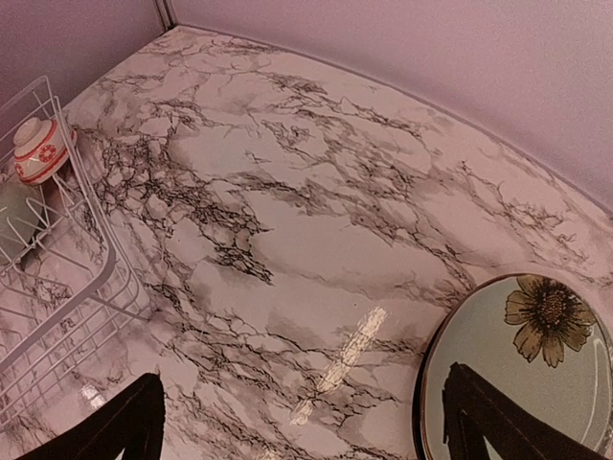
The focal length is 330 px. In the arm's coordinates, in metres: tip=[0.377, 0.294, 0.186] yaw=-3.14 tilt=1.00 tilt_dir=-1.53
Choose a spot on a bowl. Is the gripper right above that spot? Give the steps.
Bowl: pixel (41, 152)
Where the gripper would land: (314, 403)
Gap right in the picture: about -0.348 m
Gap up in the picture: about 0.261 m
Picture right, in the arm's axes = (cos(yaw), sin(yaw)) = (cos(-3.14), sin(-3.14)) = (-1.000, -0.002)
Picture up, in the arm's axes = (-sin(yaw), cos(yaw)) = (0.002, -1.000)
Move = gap right * picture right + gap up * picture up = -0.348 * (-1.000, -0.002) + 0.261 * (0.002, -1.000) = (0.349, -0.260) m
Goal = tip + move = (0.377, 0.294) + (0.349, -0.260) = (0.726, 0.034) m
Distance to move = sqrt(0.349^2 + (-0.260)^2) = 0.435 m
Lined up (within 0.02 m)? 0.435 >= 0.02, so no
